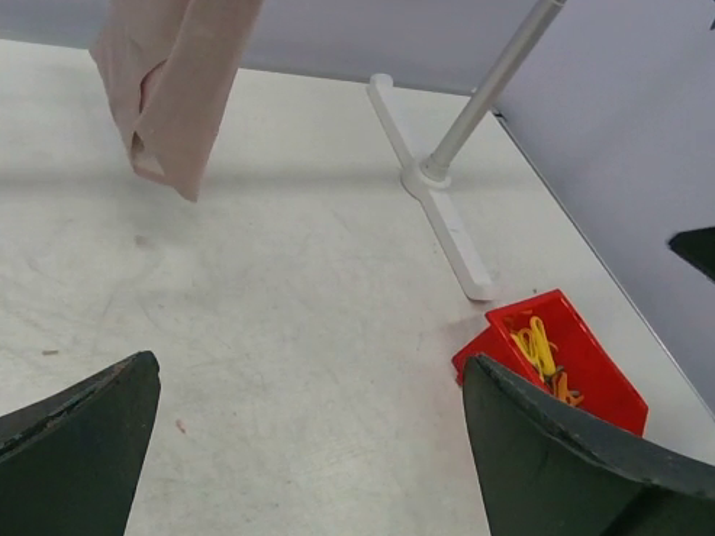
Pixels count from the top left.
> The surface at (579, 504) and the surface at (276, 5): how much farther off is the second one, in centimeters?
61.4
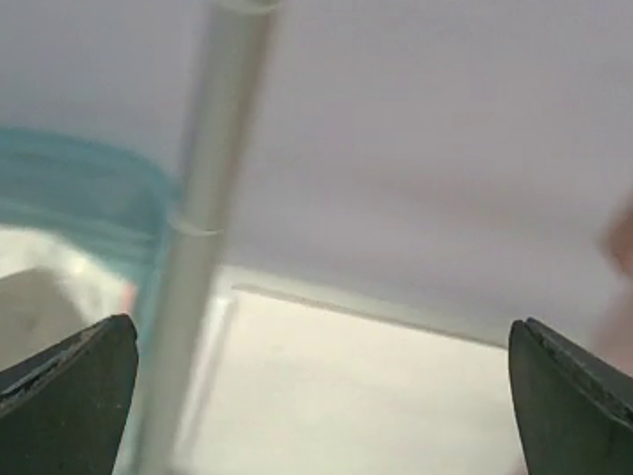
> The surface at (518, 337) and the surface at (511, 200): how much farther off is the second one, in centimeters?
40.0
